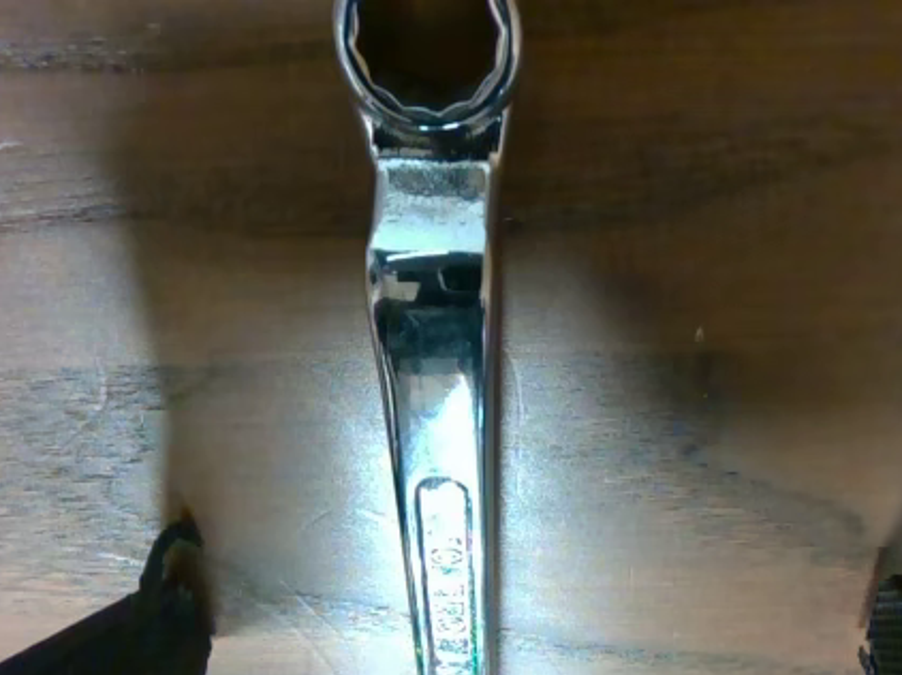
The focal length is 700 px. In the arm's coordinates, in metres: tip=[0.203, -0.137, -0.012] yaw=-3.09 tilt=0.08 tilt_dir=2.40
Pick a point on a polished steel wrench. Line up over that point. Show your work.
Polished steel wrench: pixel (434, 142)
Where the gripper would land: (527, 612)
Error right in the image: about -0.009 m
Error up in the image: about 0.066 m
Image right, in the arm's axes = (cos(yaw), sin(yaw)) = (cos(-3.09), sin(-3.09)) = (-0.999, -0.052)
Image up, in the arm's axes = (-sin(yaw), cos(yaw)) = (0.052, -0.999)
Move = error right * image right + error up * image up = -0.009 * (-0.999, -0.052) + 0.066 * (0.052, -0.999) = (0.012, -0.065) m
Goal = tip + move = (0.203, -0.137) + (0.012, -0.065) = (0.215, -0.202) m
Length of the move = sqrt(0.012^2 + (-0.065)^2) = 0.066 m
Lined up already (within 0.02 m)? 0.066 >= 0.02, so no
